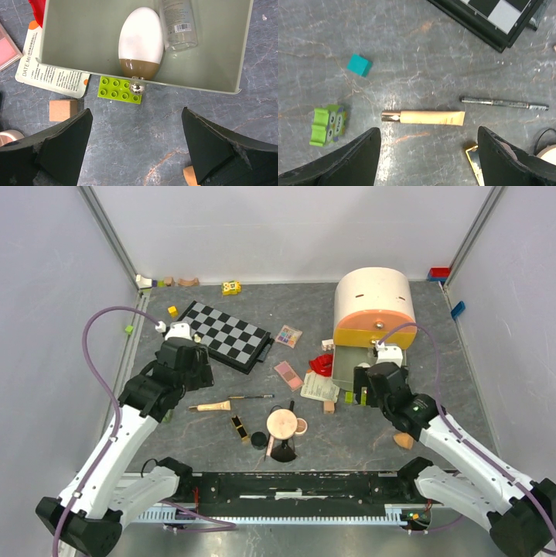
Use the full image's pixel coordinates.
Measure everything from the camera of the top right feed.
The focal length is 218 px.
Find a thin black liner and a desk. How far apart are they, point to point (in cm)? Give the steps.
Thin black liner: at (504, 103), depth ≈ 34.2 cm
Desk: at (289, 33), depth ≈ 33.5 cm
Offset in the image plane ≈ 35.1 cm
Depth offset = 34.2 - 33.5 = 0.7 cm
Total distance = √(offset in the image plane² + depth offset²) = √(35.1² + 0.7²) = 35.1 cm
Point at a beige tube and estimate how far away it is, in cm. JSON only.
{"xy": [430, 118], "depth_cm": 32.9}
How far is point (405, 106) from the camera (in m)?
0.344
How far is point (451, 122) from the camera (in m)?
0.334
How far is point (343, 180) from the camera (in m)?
0.084
